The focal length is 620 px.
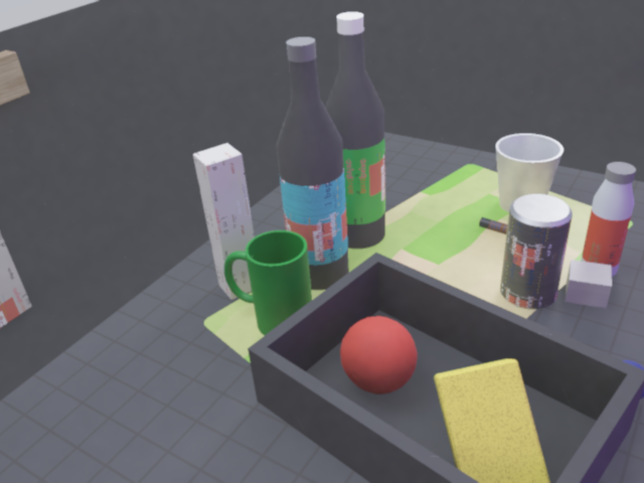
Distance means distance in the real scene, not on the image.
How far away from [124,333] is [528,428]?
46.9 centimetres

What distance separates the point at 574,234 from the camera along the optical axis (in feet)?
2.787

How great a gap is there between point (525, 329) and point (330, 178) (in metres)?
0.264

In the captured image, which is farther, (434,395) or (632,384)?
(434,395)

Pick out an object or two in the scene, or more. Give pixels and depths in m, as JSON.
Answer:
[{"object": "bottle", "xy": [313, 171], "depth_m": 0.691}, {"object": "cup", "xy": [525, 172], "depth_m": 0.847}, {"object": "box", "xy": [225, 209], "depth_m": 0.715}]

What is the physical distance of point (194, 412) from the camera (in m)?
0.637

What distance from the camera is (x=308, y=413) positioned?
576 millimetres

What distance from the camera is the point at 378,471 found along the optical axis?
0.536 m

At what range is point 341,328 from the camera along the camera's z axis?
69.3cm

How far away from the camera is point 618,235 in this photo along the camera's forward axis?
0.736 metres

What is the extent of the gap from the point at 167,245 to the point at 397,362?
66.99 inches

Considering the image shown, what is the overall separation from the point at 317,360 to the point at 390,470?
0.591 ft

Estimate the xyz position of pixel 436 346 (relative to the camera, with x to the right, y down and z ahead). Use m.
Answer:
(0.126, 0.116, 0.687)

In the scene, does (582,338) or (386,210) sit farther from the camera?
(386,210)

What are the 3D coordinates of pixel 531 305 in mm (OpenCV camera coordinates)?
(243, 74, 723)

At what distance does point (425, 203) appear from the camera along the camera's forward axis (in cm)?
94.1

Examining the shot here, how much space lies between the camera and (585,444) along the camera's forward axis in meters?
0.488

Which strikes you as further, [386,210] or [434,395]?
[386,210]
